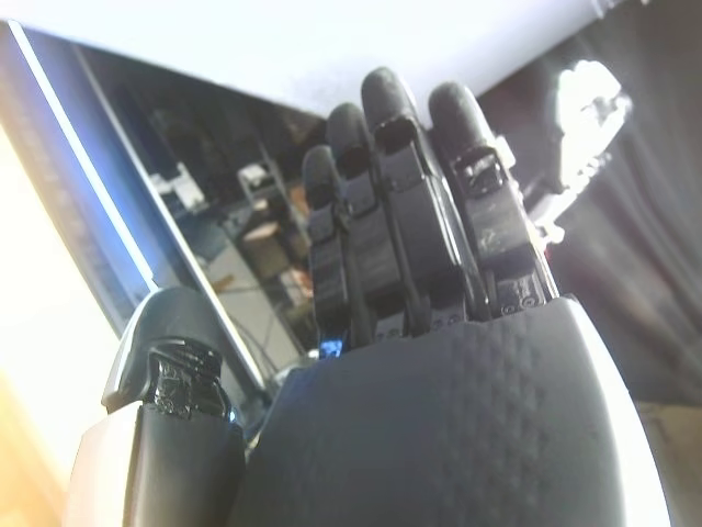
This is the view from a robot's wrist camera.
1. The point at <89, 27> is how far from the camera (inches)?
8.6 inches
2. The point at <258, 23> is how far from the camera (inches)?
11.2 inches
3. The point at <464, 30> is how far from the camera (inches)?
17.5 inches
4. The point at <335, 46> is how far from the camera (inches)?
14.0 inches
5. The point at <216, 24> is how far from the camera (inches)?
10.5 inches
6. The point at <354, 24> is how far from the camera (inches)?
13.4 inches
